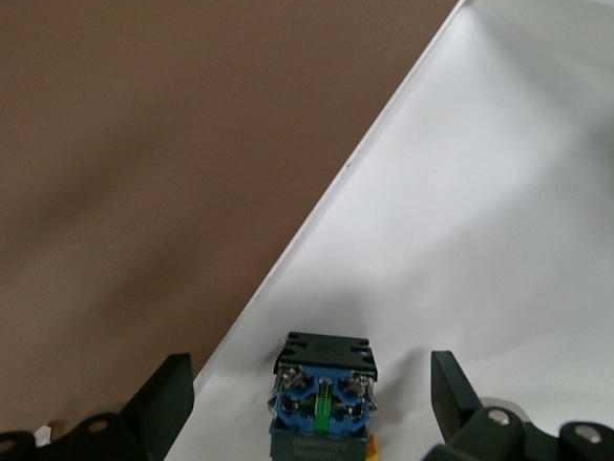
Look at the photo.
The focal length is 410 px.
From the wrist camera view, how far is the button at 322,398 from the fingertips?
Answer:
The button at 322,398 is 2.2 centimeters away.
